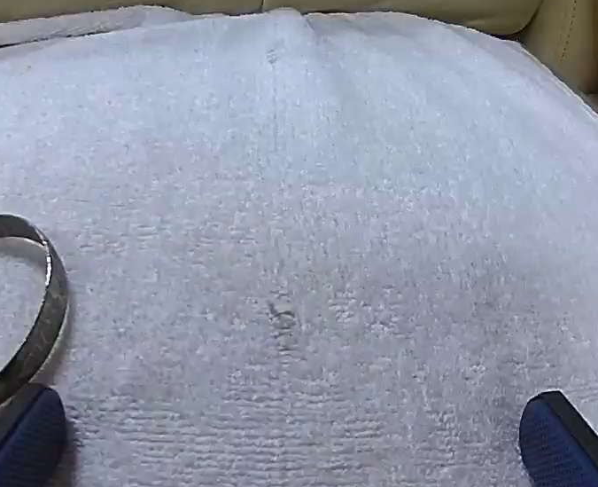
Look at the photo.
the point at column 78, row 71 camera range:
8.6 in.
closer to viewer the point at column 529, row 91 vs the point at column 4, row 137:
The point at column 4, row 137.
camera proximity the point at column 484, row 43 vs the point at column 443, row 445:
The point at column 443, row 445.
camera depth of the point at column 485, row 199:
6.7 in.
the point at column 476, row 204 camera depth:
6.6 in.
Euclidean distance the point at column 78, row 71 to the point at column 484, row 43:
8.4 in.
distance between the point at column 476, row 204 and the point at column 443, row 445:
3.3 in.
